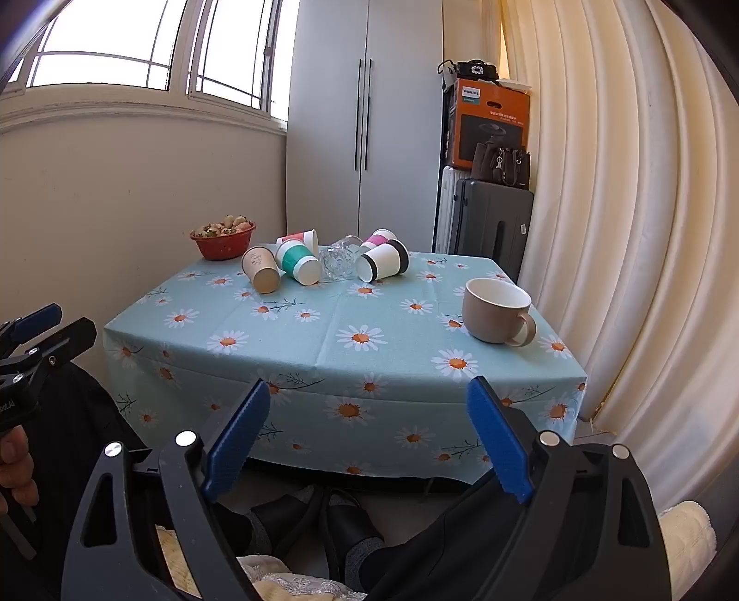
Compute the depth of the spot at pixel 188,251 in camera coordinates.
About 94.6 cm.
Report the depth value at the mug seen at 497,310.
About 34.0 cm.
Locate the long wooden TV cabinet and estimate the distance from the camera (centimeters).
I don't see a long wooden TV cabinet.
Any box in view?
Yes.
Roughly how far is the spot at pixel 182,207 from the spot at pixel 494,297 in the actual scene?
About 106.1 cm.
